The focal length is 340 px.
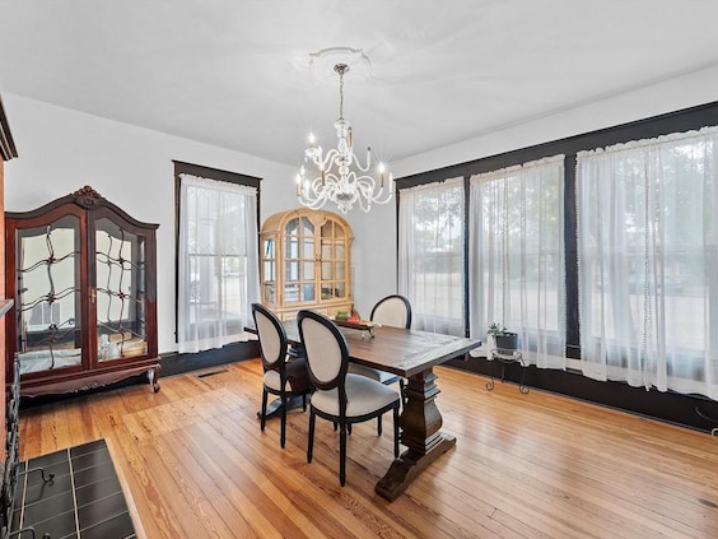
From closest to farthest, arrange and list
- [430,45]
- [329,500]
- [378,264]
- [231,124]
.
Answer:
1. [329,500]
2. [430,45]
3. [231,124]
4. [378,264]

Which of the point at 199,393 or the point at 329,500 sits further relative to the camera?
the point at 199,393

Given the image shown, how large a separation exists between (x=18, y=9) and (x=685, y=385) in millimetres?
4999

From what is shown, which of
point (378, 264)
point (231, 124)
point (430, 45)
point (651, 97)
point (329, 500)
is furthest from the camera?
point (378, 264)

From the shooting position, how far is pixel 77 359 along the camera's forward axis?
2910 mm

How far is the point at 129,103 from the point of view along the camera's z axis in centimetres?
302

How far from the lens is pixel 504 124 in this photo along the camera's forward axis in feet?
11.7

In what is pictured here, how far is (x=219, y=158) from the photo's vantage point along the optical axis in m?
4.18

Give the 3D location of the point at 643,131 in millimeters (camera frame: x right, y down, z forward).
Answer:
(2343, -1133, 2869)

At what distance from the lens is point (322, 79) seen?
2.59 metres

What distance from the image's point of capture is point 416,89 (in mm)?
2795

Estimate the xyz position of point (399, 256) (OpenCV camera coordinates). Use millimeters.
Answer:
(543, -173, 4689)

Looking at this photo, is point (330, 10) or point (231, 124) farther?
point (231, 124)

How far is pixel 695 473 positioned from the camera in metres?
2.09

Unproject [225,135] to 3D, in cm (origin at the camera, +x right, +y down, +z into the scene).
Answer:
(-147, -148, 378)

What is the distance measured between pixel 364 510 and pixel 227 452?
105 centimetres

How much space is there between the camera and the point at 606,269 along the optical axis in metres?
2.98

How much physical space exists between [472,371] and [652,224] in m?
2.21

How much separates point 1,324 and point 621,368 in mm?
4583

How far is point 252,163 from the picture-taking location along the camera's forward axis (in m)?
4.49

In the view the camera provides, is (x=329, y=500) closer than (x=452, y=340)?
Yes

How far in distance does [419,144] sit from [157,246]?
10.4ft

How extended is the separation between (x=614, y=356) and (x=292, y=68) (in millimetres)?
3473
